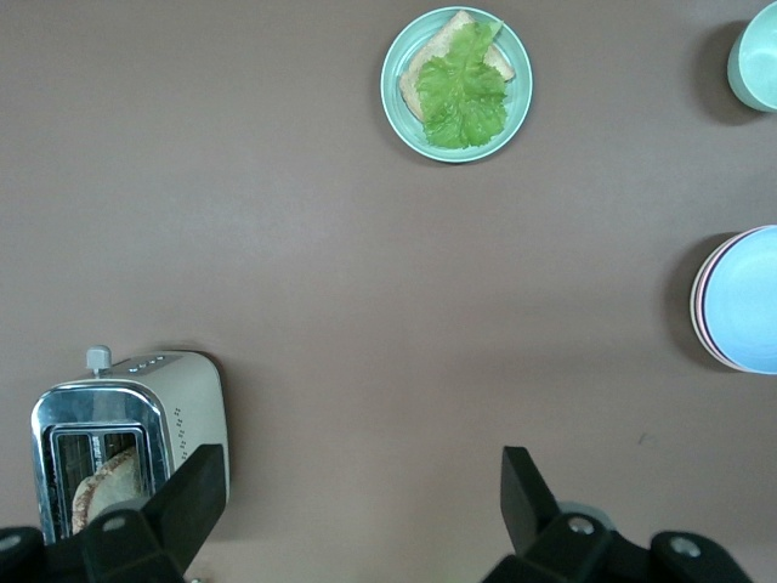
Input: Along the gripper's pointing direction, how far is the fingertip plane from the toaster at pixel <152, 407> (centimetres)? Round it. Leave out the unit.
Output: 34
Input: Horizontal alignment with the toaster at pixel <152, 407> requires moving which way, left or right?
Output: left
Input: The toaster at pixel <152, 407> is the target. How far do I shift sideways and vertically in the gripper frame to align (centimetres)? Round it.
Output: left by 25, down by 9
